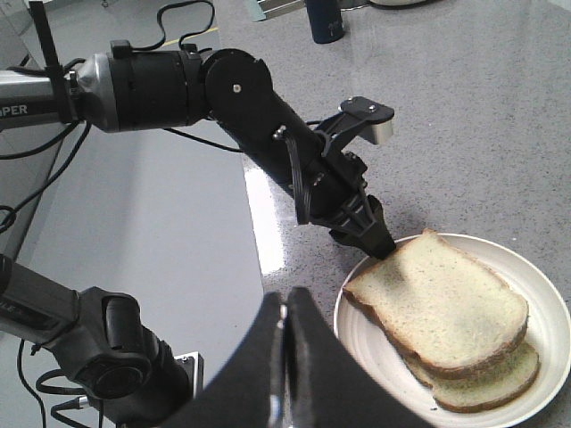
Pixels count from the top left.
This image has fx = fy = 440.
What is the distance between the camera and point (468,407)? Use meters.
Roughly 0.34 m.
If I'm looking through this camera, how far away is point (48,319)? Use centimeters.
Roughly 37 cm.
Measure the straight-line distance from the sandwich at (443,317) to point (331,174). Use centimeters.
Roughly 15 cm.
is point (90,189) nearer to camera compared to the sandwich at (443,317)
Nope.
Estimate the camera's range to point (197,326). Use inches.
Roughly 60 in.
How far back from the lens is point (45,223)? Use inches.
Roughly 88 in.
